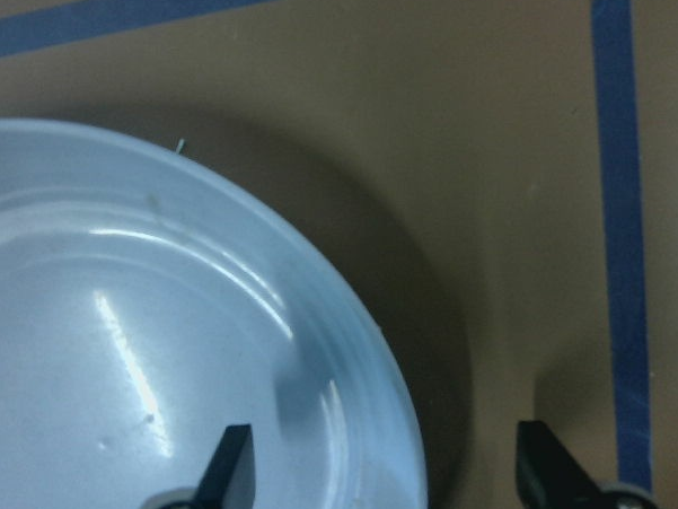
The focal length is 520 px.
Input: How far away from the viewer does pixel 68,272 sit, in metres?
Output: From the viewpoint of this photo, pixel 68,272 is 0.156 metres away.
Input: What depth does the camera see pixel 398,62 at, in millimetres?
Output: Pixel 398,62 sits 137 millimetres from the camera.
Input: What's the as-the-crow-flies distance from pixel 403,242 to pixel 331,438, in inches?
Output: As the crow flies, pixel 403,242 to pixel 331,438 is 2.5 inches.
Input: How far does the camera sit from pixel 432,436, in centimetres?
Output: The camera is separated from pixel 432,436 by 15.8 centimetres.
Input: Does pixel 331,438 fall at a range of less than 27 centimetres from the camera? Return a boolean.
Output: true
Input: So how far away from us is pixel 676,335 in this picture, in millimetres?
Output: Seen from the camera, pixel 676,335 lies at a depth of 145 millimetres.
